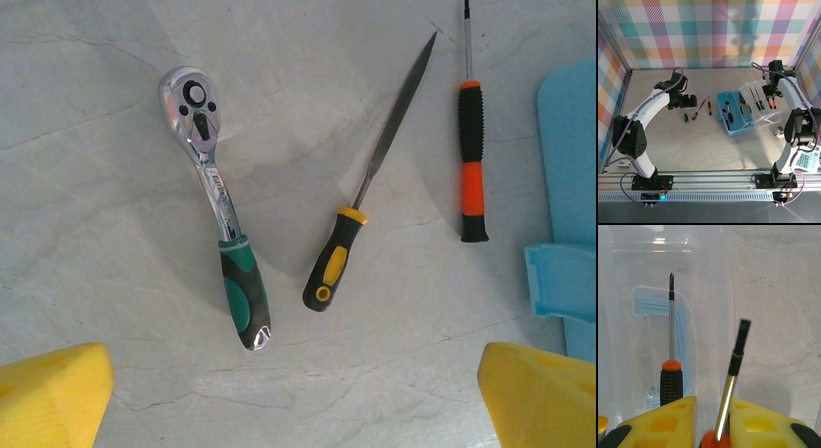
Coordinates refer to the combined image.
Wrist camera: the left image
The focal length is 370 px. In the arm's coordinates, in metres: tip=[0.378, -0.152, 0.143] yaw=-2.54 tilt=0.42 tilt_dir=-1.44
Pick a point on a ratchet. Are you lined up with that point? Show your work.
Ratchet: pixel (219, 200)
Going straight down, the gripper lands at: (256, 275)
Error right in the picture ≈ -0.017 m
Error up in the picture ≈ 0.040 m
Picture right, in the arm's axes = (cos(yaw), sin(yaw)) = (cos(-2.54), sin(-2.54)) = (-0.824, -0.566)
Picture up, in the arm's axes = (-sin(yaw), cos(yaw)) = (0.566, -0.824)
Move = error right × picture right + error up × picture up = -0.017 × (-0.824, -0.566) + 0.040 × (0.566, -0.824) = (0.037, -0.023) m
Goal = tip + move = (0.378, -0.152) + (0.037, -0.023) = (0.415, -0.175) m
Distance to move = √(0.037² + (-0.023)²) = 0.044 m
Lined up (within 0.02 m)? 0.044 ≥ 0.02, so no
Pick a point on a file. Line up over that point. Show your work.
File: pixel (358, 210)
Going straight down, the gripper lands at: (256, 275)
Error right in the picture ≈ 0.064 m
Error up in the picture ≈ 0.033 m
Picture right, in the arm's axes = (cos(yaw), sin(yaw)) = (cos(-2.54), sin(-2.54)) = (-0.824, -0.566)
Picture up, in the arm's axes = (-sin(yaw), cos(yaw)) = (0.566, -0.824)
Move = error right × picture right + error up × picture up = 0.064 × (-0.824, -0.566) + 0.033 × (0.566, -0.824) = (-0.034, -0.063) m
Goal = tip + move = (0.378, -0.152) + (-0.034, -0.063) = (0.344, -0.215) m
Distance to move = √((-0.034)² + (-0.063)²) = 0.072 m
Lined up already (within 0.02 m)? 0.072 ≥ 0.02, so no
